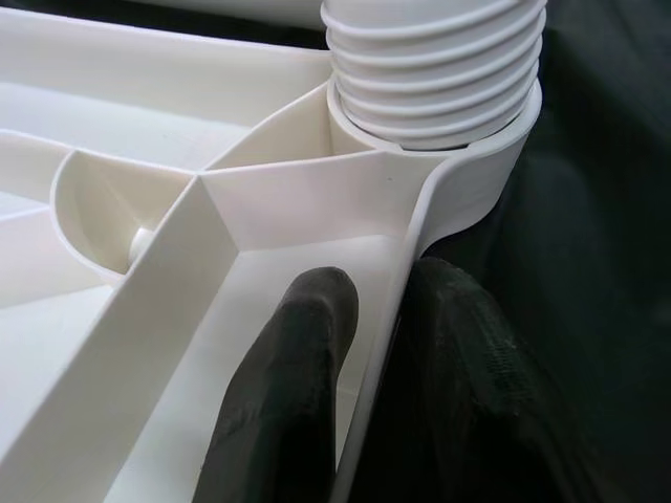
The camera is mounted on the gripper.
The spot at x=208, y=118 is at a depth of 18.3 centimeters.
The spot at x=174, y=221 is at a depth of 11.6 centimeters.
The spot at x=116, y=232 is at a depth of 14.0 centimeters.
